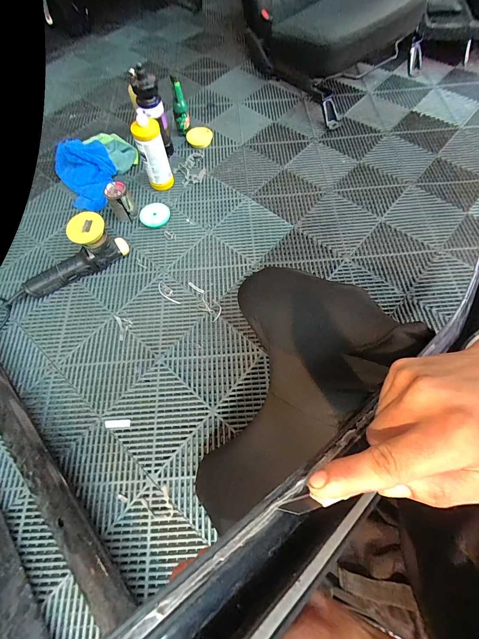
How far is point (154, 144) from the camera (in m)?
0.88
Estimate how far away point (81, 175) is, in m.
0.96
